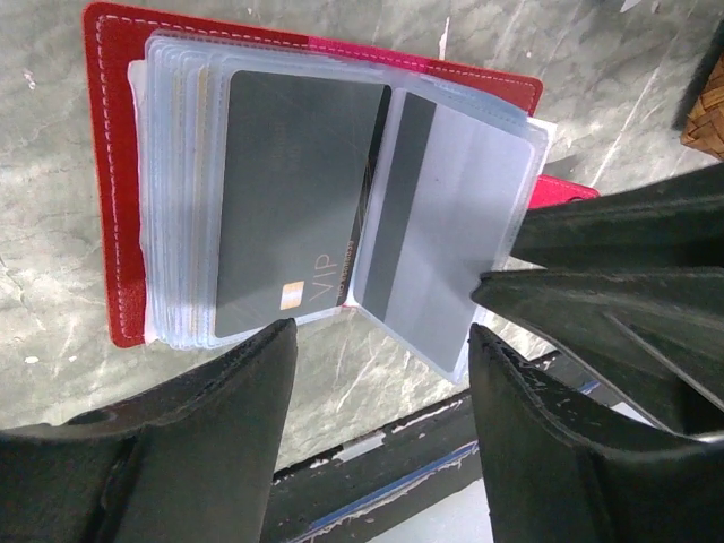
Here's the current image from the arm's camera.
How far away is the red cover near 118,25 from the hand's fingertips?
~10.6 cm
